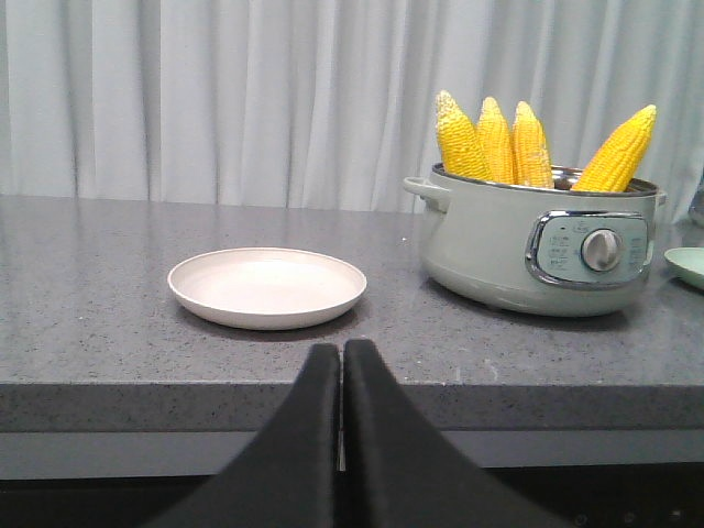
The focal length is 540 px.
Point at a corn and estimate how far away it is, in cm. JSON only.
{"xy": [609, 171], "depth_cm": 60.5}
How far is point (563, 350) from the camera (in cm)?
48.8
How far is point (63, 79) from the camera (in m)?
0.93
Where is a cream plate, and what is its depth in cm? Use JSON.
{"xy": [255, 288], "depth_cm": 56.6}
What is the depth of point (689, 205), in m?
1.09
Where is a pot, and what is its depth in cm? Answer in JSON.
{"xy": [543, 252], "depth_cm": 50.6}
